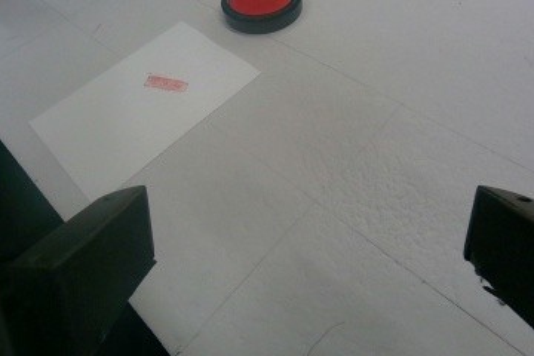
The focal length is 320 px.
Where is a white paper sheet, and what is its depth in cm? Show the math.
Position in the image: (120, 120)
Opposite edges: (61, 164), (214, 45)
Apparent size = sqrt((214 - 61)^2 + (164 - 45)^2) = 194 px
Physical size ≈ 14.6 cm
Distance = focal length * physical size / apparent size = 320 * 14.6 / 194 = 24.1 cm
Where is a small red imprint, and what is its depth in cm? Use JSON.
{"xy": [157, 82], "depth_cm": 24.9}
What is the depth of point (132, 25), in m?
0.289
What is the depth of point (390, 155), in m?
0.197
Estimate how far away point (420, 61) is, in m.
0.233
